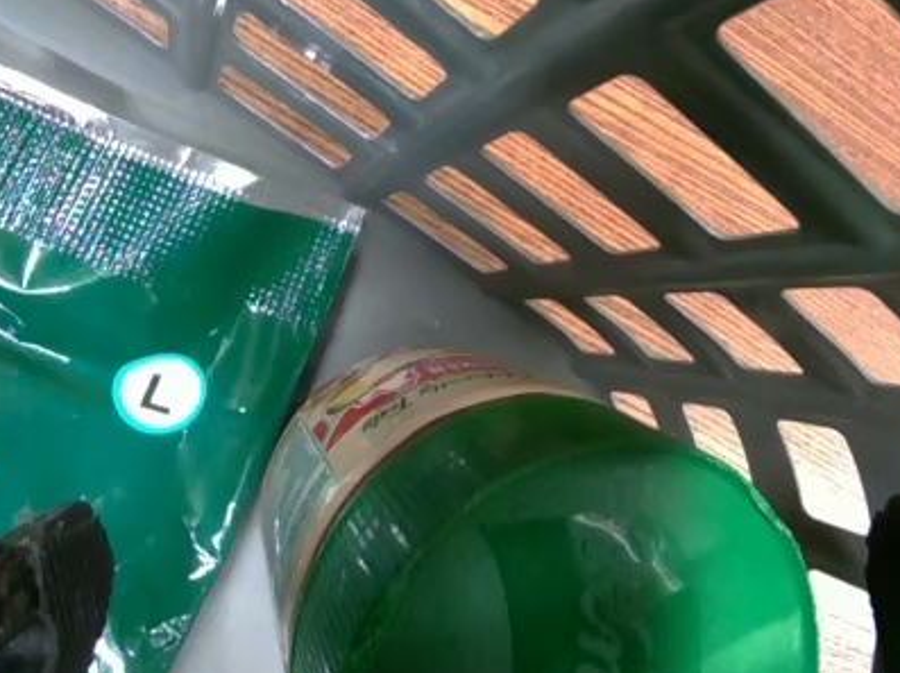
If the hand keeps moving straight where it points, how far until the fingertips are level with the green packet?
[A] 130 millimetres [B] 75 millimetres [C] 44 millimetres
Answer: [C] 44 millimetres
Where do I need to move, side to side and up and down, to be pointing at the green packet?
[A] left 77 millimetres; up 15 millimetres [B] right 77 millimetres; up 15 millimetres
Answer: [A] left 77 millimetres; up 15 millimetres
